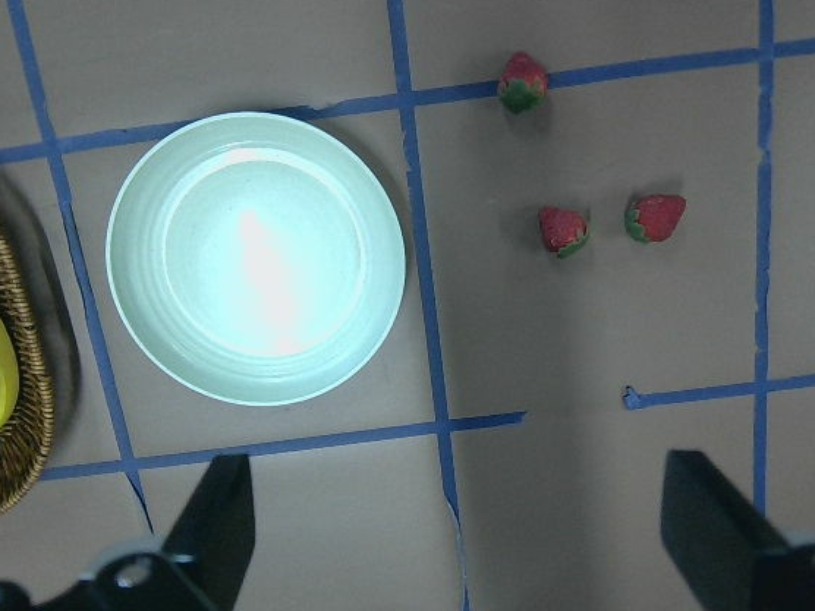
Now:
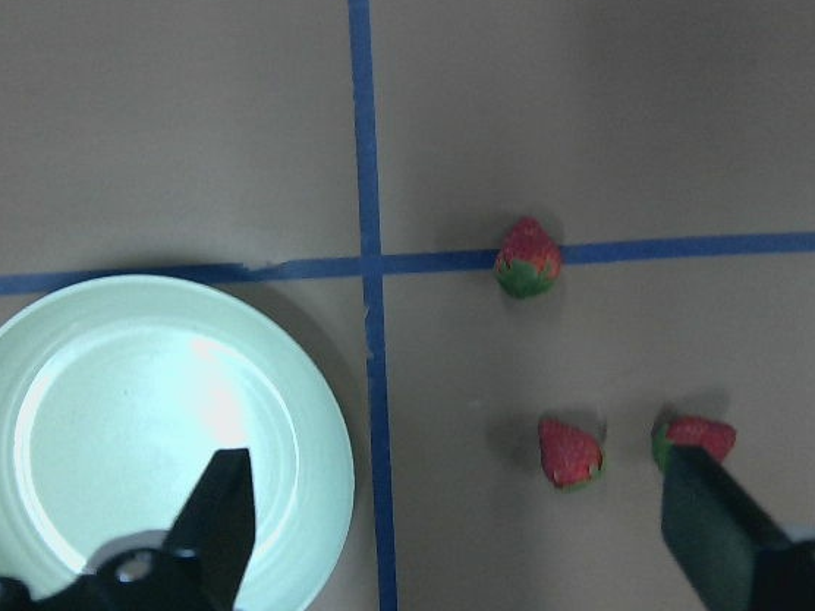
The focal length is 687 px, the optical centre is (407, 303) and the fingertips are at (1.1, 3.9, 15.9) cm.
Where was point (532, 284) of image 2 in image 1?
[526, 97]
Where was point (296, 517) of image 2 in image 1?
[363, 293]
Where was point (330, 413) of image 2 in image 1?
[385, 212]
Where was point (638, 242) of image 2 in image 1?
[606, 66]
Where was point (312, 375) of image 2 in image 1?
[371, 183]
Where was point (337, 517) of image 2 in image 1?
[393, 290]
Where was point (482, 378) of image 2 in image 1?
[495, 181]
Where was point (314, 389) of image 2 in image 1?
[371, 192]
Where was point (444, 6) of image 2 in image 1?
out of view
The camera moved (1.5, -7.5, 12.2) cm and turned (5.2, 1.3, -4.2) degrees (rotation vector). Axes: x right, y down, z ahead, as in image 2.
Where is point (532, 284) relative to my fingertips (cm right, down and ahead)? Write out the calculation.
Same point in image 1: (526, 97)
Lens distortion: small
Without the rotation = (526, 97) rotated by (-5.2, -1.3, 4.2) degrees = (520, 172)
Parallax in y = 172 - 284 = -112 px
Pixels from centre = 172 - 303 = -131 px
Depth = (focal length × move down - pixels from centre × move ahead) / parallax = (687 × (-7.5) - (-131) × 12.2) / (-112) = (-5152.5 - (-1598.2)) / (-112) = -3554.3 / (-112) = 31.7 cm
Right of the camera = (x - centre x) × depth / focal length = (532 - 407) × 31.7 / 687 = 5.8 cm
Down from the camera = (y - centre y) × depth / focal length = (284 - 303) × 31.7 / 687 = -0.9 cm
Offset = (right, down, depth) - fingertips = (5.8, -0.9, 31.7) - (1.1, 3.9, 15.9) = (4.7, -4.8, 15.8) cm
Would the fingertips close on that exact spot? no
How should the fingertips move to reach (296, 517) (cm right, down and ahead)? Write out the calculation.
Same point in image 1: (363, 293)
Lens distortion: small
Without the rotation = (363, 293) rotated by (-5.2, -1.3, 4.2) degrees = (346, 352)
Parallax in y = 352 - 517 = -165 px
Pixels from centre = 352 - 303 = 49 px
Depth = (focal length × move down - pixels from centre × move ahead) / parallax = (687 × (-7.5) - 49 × 12.2) / (-165) = (-5152.5 - 597.8) / (-165) = -5750.3 / (-165) = 34.9 cm
Right of the camera = (x - centre x) × depth / focal length = (296 - 407) × 34.9 / 687 = -5.6 cm
Down from the camera = (y - centre y) × depth / focal length = (517 - 303) × 34.9 / 687 = 10.9 cm
Offset = (right, down, depth) - fingertips = (-5.6, 10.9, 34.9) - (1.1, 3.9, 15.9) = (-6.7, 7.0, 19.0) cm
Would the fingertips close on that exact spot? no
